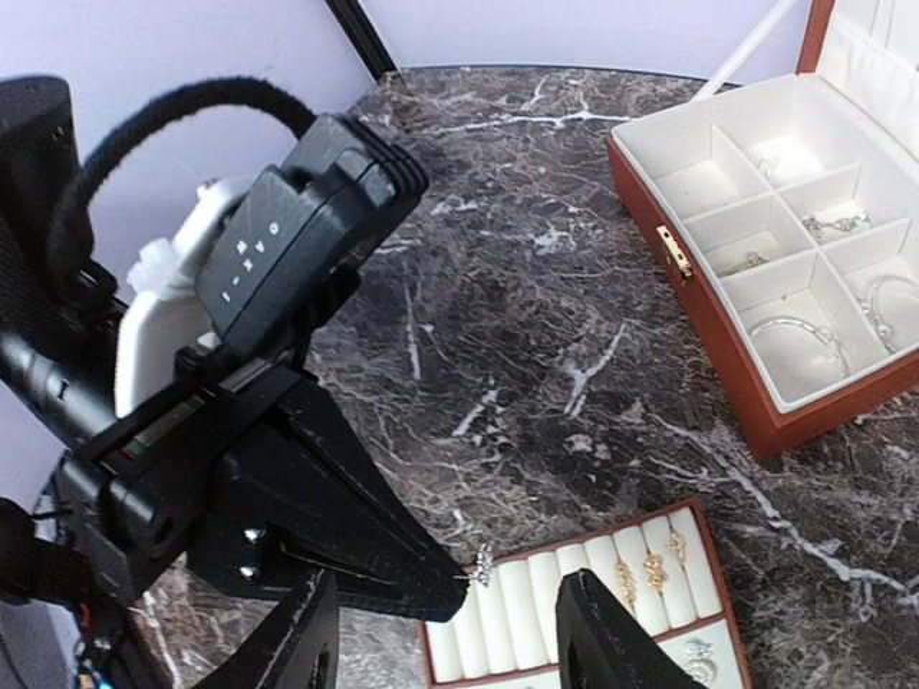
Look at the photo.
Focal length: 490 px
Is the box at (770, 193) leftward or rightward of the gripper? Right
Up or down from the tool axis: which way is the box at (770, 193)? Up
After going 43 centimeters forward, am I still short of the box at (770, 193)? Nope
